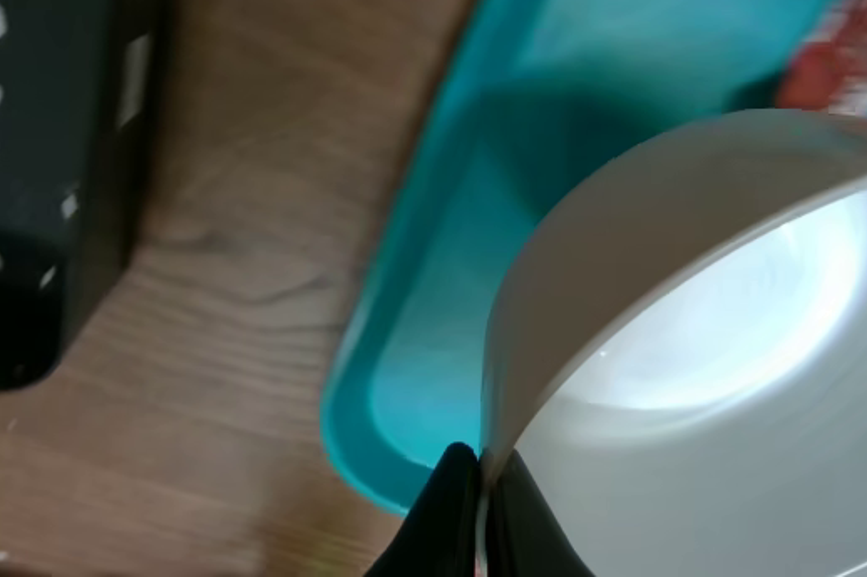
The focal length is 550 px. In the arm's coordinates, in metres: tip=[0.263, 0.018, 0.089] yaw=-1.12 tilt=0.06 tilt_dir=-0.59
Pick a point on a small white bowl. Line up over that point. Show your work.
Small white bowl: at (749, 343)
Spot straight below the gripper: (465, 260)
Gap right in the picture ≈ 0.073 m
Gap up in the picture ≈ -0.004 m
Picture right, in the arm's axes = (cos(yaw), sin(yaw)) = (cos(-1.12), sin(-1.12)) = (0.436, -0.900)
Picture up, in the arm's axes = (-sin(yaw), cos(yaw)) = (0.900, 0.436)
Move = gap right × picture right + gap up × picture up = 0.073 × (0.436, -0.900) + (-0.004) × (0.900, 0.436) = (0.028, -0.067) m
Target = tip + move = (0.263, 0.018) + (0.028, -0.067) = (0.291, -0.049) m
Length of the move = √(0.028² + (-0.067)²) = 0.073 m
Lined up already (within 0.02 m)? 0.073 ≥ 0.02, so no
